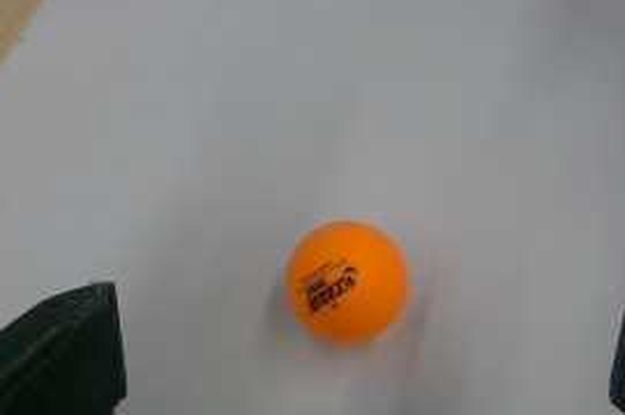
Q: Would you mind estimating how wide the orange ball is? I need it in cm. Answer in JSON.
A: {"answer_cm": 3.8}
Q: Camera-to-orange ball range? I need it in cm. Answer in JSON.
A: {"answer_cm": 15.1}
